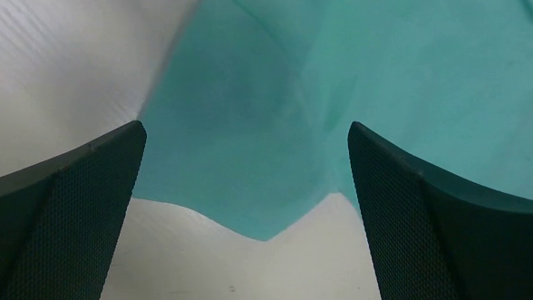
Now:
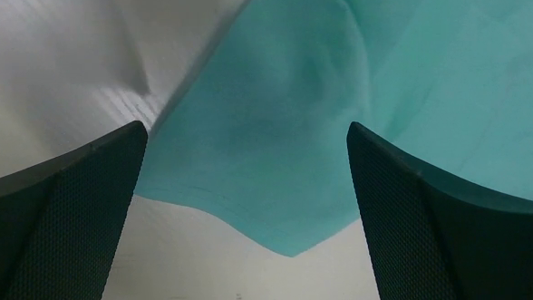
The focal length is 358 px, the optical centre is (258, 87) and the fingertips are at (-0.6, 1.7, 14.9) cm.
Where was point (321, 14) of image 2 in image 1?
[242, 33]
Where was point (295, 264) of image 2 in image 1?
[271, 248]
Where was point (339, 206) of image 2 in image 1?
[301, 191]
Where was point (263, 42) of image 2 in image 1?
[202, 59]
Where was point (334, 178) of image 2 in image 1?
[290, 166]
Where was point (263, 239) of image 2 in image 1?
[238, 227]
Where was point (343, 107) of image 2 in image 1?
[282, 104]
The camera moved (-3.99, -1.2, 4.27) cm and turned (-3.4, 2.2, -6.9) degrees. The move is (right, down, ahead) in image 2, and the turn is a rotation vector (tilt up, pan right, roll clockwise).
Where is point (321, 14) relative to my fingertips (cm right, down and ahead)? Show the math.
In image 1: (242, 33)
Lens distortion: small
Corrected for the turn = (242, 33) rotated by (3.4, -2.2, 6.9) degrees = (236, 9)
Parallax in x = 236 - 321 = -85 px
Pixels from centre = 236 - 258 = -22 px
Depth = (focal length * move right - pixels from centre * move ahead) / parallax = (358 * (-3.99) - (-22) * 4.27) / (-85) = (-1428.42 - (-93.94)) / (-85) = -1334.48 / (-85) = 15.7 cm
Right of the camera = (x - centre x) * depth / focal length = (321 - 258) * 15.7 / 358 = 2.8 cm
Down from the camera = (y - centre y) * depth / focal length = (14 - 87) * 15.7 / 358 = -3.2 cm
From the fingertips = (right, down, depth) - fingertips = (2.8, -3.2, 15.7) - (-0.6, 1.7, 14.9) = (3.4, -4.9, 0.8) cm
Between the fingers? no
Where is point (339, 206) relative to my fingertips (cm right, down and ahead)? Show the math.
In image 1: (301, 191)
Lens distortion: small
Corrected for the turn = (301, 191) rotated by (3.4, -2.2, 6.9) degrees = (275, 172)
Parallax in x = 275 - 339 = -64 px
Pixels from centre = 275 - 258 = 17 px
Depth = (focal length * move right - pixels from centre * move ahead) / parallax = (358 * (-3.99) - 17 * 4.27) / (-64) = (-1428.42 - 72.59) / (-64) = -1501.01 / (-64) = 23.5 cm
Right of the camera = (x - centre x) * depth / focal length = (339 - 258) * 23.5 / 358 = 5.3 cm
Down from the camera = (y - centre y) * depth / focal length = (206 - 87) * 23.5 / 358 = 7.8 cm
From the fingertips = (right, down, depth) - fingertips = (5.3, 7.8, 23.5) - (-0.6, 1.7, 14.9) = (5.9, 6.1, 8.6) cm
Between the fingers? no
